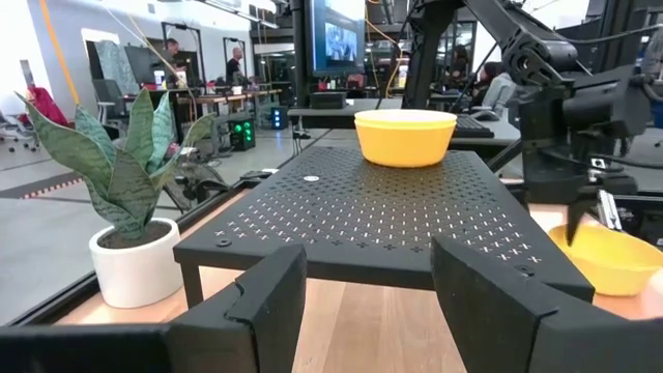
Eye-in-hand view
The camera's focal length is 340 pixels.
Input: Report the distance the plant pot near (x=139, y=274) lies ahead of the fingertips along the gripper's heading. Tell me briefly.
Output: Estimated 220 millimeters.
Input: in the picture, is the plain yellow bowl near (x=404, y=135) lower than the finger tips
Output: No.
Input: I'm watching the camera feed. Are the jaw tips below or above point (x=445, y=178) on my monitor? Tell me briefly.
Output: In the image, the jaw tips are below point (x=445, y=178).
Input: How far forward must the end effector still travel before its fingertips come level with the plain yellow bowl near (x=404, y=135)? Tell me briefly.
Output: 266 millimeters along the approach axis.
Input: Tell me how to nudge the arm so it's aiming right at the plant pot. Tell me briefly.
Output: Slide 229 millimeters to the left and 160 millimeters down.
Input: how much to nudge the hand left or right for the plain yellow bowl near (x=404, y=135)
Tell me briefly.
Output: I'd say 65 millimeters to the right.
